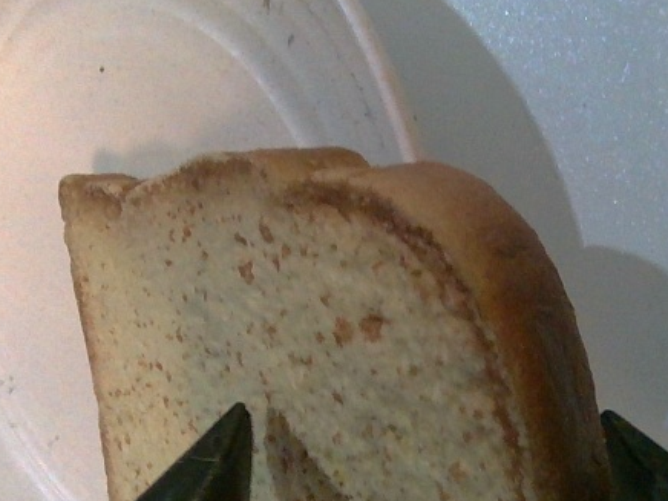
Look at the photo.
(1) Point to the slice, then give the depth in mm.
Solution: [368, 408], 84mm
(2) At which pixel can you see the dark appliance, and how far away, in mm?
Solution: no dark appliance in this image
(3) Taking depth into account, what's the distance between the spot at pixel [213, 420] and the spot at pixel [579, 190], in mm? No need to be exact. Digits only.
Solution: 84
